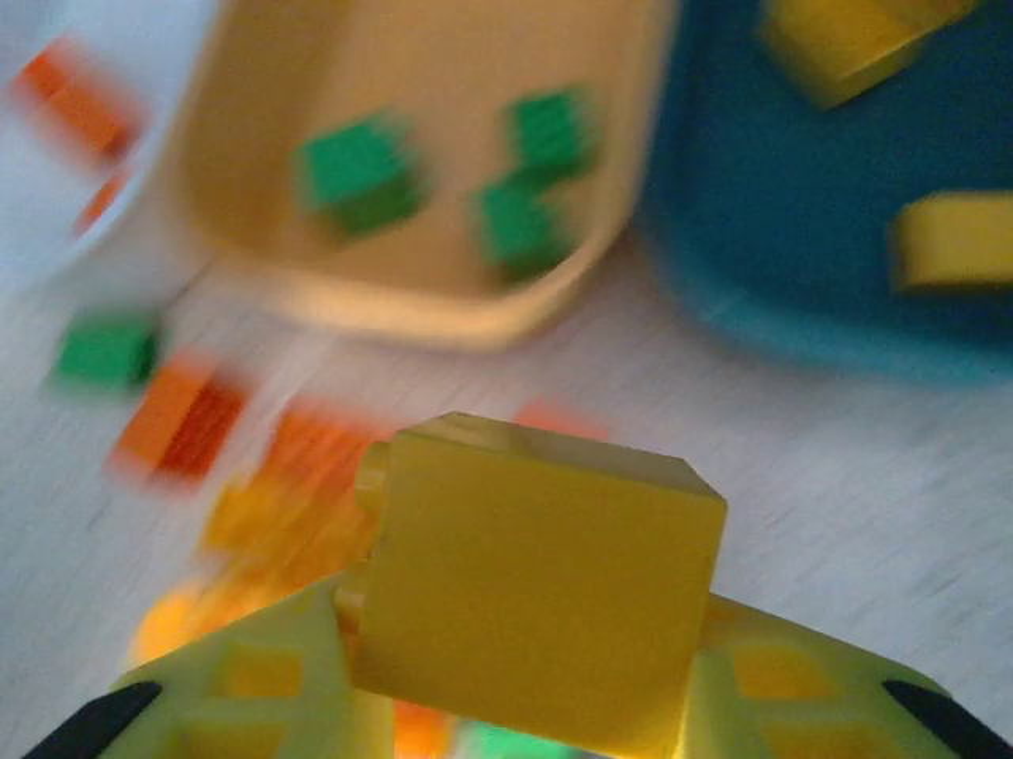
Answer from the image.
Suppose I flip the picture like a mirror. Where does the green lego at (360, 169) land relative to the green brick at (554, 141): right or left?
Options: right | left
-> right
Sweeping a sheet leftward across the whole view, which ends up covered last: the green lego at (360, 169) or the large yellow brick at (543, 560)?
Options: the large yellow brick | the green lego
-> the green lego
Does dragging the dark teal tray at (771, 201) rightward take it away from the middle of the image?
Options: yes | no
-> yes
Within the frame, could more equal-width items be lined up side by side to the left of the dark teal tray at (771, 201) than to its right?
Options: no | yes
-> yes
